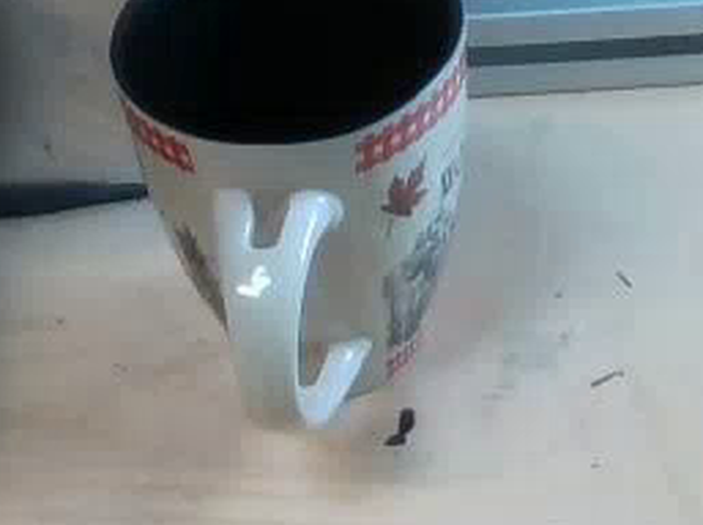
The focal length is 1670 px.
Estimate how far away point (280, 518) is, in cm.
42.1
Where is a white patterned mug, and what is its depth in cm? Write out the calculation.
Pixel: (288, 61)
Opposite edges: (161, 213), (462, 130)
Span in the image = √((462 - 161)² + (213 - 130)²) = 312 px
Actual span ≈ 7.3 cm
Distance = focal length · actual span / span in the image = 1670 · 7.3 / 312 = 39.1 cm
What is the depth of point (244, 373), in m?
0.383
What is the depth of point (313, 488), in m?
0.427
